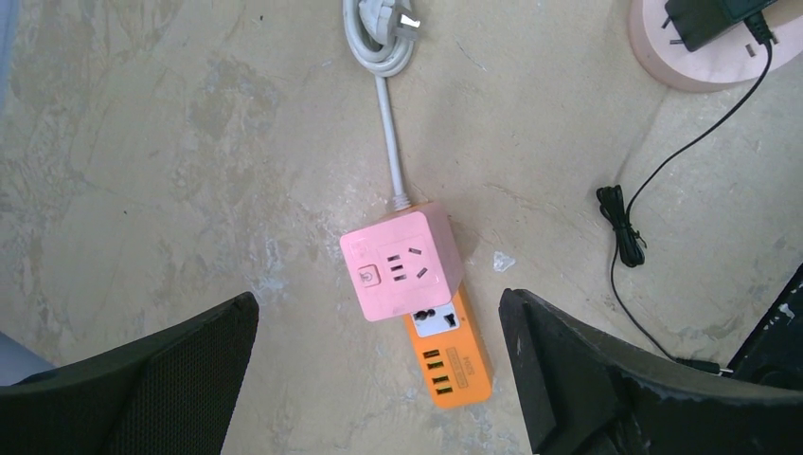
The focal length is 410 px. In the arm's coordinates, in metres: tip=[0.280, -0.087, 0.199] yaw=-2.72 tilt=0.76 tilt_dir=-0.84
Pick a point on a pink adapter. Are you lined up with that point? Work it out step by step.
Pink adapter: at (400, 251)
Where the gripper would land, going straight down: (439, 251)
Gap right in the image: about -0.023 m
Gap up in the image: about -0.001 m
Image right, in the arm's axes = (cos(yaw), sin(yaw)) = (cos(-2.72), sin(-2.72)) = (-0.912, -0.409)
Image up, in the arm's axes = (-sin(yaw), cos(yaw)) = (0.409, -0.912)
Move = gap right * image right + gap up * image up = -0.023 * (-0.912, -0.409) + (-0.001) * (0.409, -0.912) = (0.021, 0.010) m
Target = tip + move = (0.280, -0.087) + (0.021, 0.010) = (0.301, -0.077) m
Length of the move = sqrt(0.021^2 + 0.010^2) = 0.023 m
Lined up (within 0.02 m)? 0.023 >= 0.02, so no
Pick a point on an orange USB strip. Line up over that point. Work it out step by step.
Orange USB strip: at (441, 327)
Where the gripper would land, going straight down: (439, 251)
Gap right in the image: about -0.007 m
Gap up in the image: about -0.068 m
Image right, in the arm's axes = (cos(yaw), sin(yaw)) = (cos(-2.72), sin(-2.72)) = (-0.912, -0.409)
Image up, in the arm's axes = (-sin(yaw), cos(yaw)) = (0.409, -0.912)
Move = gap right * image right + gap up * image up = -0.007 * (-0.912, -0.409) + (-0.068) * (0.409, -0.912) = (-0.021, 0.065) m
Target = tip + move = (0.280, -0.087) + (-0.021, 0.065) = (0.259, -0.022) m
Length of the move = sqrt((-0.021)^2 + 0.065^2) = 0.068 m
Already lined up (within 0.02 m)? 0.068 >= 0.02, so no
